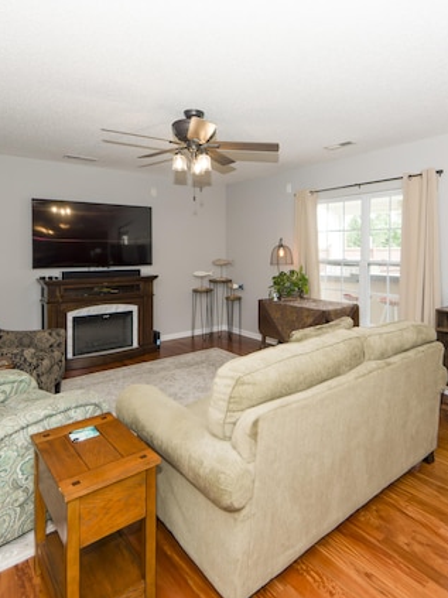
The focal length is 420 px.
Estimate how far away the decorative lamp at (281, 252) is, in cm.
548.0
